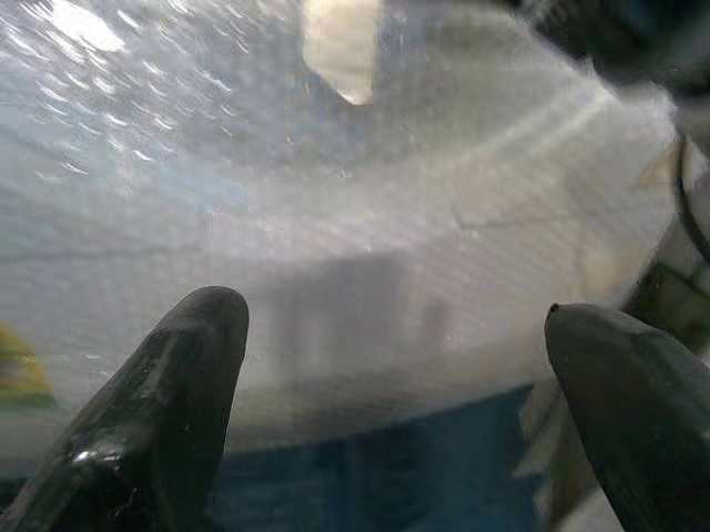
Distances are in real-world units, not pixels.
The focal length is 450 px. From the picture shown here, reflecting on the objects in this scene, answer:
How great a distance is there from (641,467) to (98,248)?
0.210 meters

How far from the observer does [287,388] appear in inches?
11.01

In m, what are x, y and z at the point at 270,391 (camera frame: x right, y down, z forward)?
(-0.054, 0.077, 0.277)

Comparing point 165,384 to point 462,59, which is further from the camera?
point 462,59

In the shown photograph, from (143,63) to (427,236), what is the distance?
0.158m

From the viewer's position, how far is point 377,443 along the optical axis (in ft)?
1.165

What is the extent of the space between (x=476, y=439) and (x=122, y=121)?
1.222 ft

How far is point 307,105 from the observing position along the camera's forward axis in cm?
19.7

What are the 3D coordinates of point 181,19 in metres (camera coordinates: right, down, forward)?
(-0.068, -0.094, 0.171)

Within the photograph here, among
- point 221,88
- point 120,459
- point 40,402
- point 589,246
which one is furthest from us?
point 589,246

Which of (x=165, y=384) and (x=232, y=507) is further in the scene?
(x=232, y=507)

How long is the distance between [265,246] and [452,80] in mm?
120

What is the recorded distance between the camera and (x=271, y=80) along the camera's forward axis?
18.8 centimetres

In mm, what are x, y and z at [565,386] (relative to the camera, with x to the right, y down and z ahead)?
(44, 26, 95)

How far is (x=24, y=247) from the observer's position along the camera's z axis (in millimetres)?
191

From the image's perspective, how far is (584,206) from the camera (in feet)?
0.933

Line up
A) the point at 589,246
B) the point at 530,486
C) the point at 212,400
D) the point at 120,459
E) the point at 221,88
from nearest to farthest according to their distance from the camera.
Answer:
the point at 120,459 → the point at 212,400 → the point at 221,88 → the point at 589,246 → the point at 530,486

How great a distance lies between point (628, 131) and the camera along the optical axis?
265 millimetres

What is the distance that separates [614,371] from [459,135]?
17.4 cm

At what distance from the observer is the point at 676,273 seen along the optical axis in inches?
17.46

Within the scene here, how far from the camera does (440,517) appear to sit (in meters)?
0.429

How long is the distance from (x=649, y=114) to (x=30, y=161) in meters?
0.315

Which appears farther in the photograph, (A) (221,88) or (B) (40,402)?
(B) (40,402)
